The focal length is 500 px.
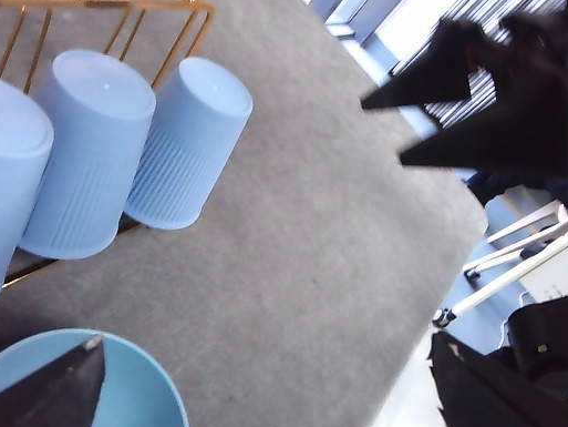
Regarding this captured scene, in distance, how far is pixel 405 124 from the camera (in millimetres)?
941

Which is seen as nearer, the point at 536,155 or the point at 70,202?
the point at 536,155

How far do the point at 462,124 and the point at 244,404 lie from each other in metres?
0.262

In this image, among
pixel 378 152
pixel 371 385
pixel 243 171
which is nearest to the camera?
pixel 371 385

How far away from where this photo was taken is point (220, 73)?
357 millimetres

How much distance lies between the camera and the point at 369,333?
0.527 meters

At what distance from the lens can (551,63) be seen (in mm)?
240

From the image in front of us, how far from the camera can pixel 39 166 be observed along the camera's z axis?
234mm

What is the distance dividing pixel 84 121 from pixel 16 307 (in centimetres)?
14.6

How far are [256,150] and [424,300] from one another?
10.95 inches

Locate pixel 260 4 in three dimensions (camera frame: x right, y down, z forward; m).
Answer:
(-0.040, -0.352, 0.863)

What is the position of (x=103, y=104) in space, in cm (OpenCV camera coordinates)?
(-9.5, -5.7, 26.5)

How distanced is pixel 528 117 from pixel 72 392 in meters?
0.220

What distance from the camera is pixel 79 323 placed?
0.344 m

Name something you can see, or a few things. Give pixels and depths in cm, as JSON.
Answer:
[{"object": "bowl", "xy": [144, 406], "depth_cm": 29.8}]

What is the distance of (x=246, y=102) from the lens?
0.353 m

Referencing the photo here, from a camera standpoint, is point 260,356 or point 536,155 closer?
point 536,155

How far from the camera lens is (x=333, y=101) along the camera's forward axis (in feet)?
2.661
